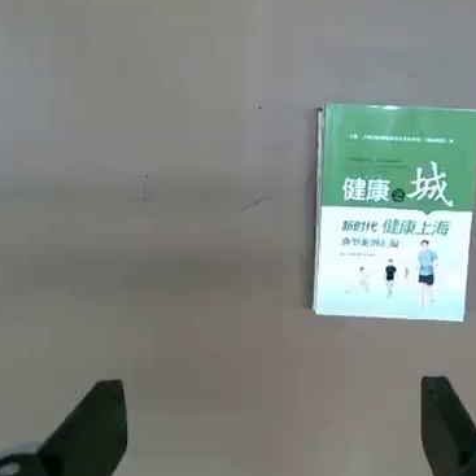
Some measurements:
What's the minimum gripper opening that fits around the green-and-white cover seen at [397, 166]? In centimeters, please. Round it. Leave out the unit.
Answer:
17
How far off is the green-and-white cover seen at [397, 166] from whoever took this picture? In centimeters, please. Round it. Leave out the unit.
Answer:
56
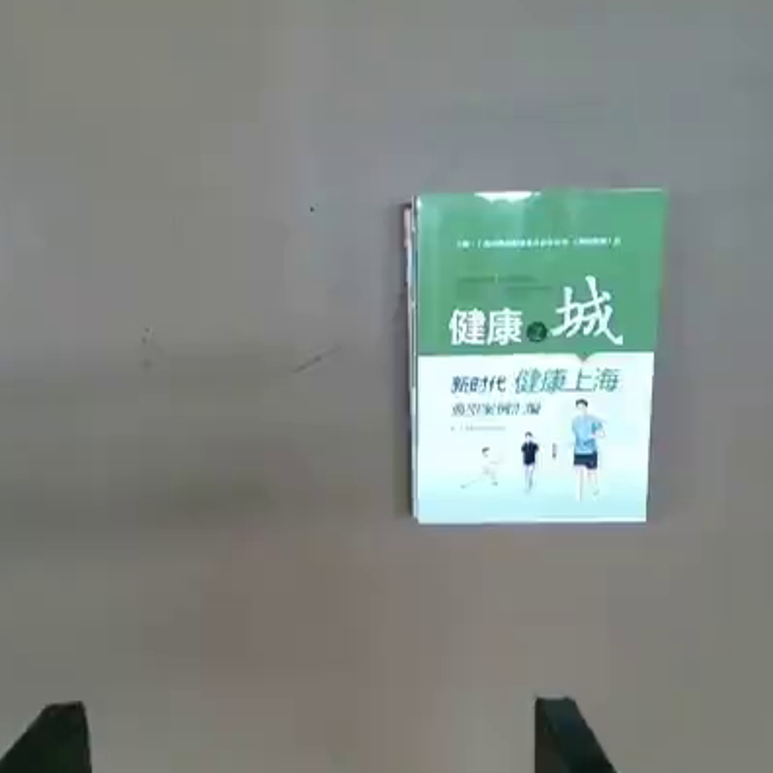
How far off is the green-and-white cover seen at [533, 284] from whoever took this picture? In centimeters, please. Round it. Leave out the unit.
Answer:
53
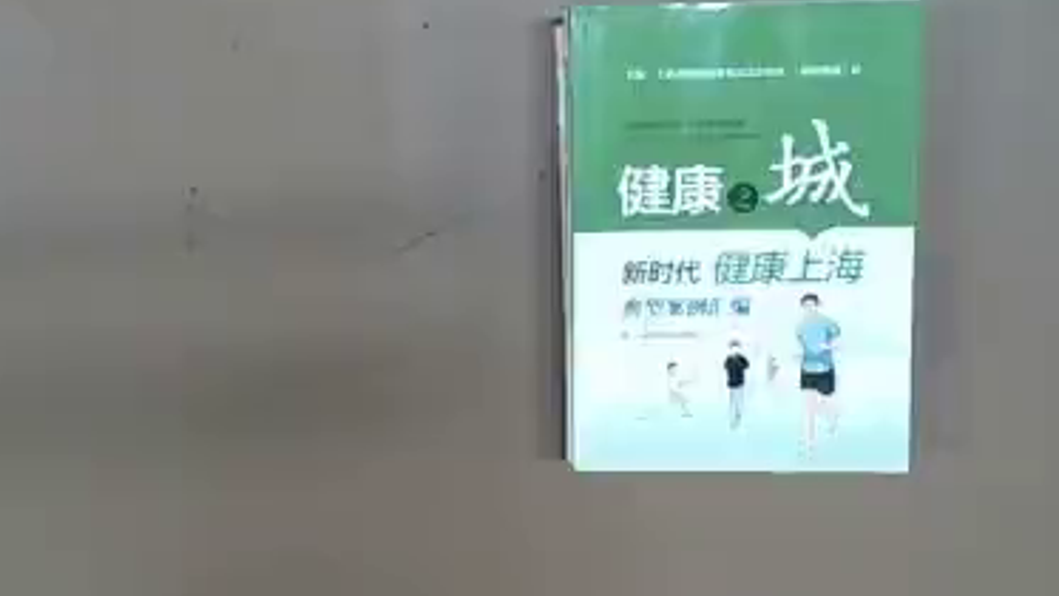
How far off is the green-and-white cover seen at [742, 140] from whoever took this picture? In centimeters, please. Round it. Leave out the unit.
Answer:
55
